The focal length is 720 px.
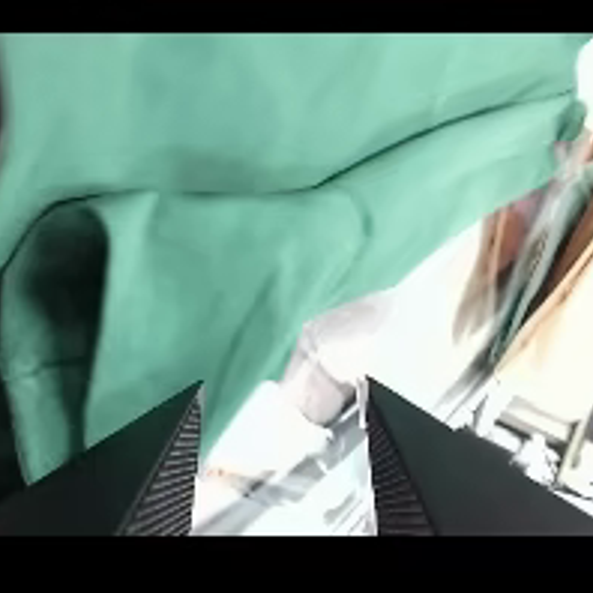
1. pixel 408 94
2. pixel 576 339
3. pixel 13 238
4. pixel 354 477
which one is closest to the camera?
pixel 13 238

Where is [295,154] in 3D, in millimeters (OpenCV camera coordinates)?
(-1, -68, 342)

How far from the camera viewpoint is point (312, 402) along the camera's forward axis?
516 millimetres

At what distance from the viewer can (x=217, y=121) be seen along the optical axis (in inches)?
11.22

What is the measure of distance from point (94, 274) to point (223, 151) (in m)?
0.075

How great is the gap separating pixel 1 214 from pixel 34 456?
0.356 ft

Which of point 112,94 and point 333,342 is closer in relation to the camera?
point 112,94

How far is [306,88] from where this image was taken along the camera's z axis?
1.072 ft

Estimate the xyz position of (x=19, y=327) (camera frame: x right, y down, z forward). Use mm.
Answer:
(-97, 11, 250)

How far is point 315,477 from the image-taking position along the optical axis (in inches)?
22.22

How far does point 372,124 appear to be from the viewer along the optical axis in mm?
392

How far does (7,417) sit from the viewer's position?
10.81 inches

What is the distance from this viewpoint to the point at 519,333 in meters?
0.909

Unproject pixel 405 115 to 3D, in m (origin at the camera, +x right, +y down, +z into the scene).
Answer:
(0.063, -0.105, 0.419)

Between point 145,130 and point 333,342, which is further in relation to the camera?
point 333,342

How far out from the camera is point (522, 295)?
3.002ft

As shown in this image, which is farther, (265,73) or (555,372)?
(555,372)

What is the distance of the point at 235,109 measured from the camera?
0.956ft

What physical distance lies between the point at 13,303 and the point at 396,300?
0.375 meters

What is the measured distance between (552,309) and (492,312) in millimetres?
87

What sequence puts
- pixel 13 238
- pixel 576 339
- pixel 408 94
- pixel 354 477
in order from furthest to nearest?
1. pixel 576 339
2. pixel 354 477
3. pixel 408 94
4. pixel 13 238

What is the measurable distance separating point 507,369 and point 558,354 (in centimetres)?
6.3

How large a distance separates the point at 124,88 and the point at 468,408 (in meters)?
0.695
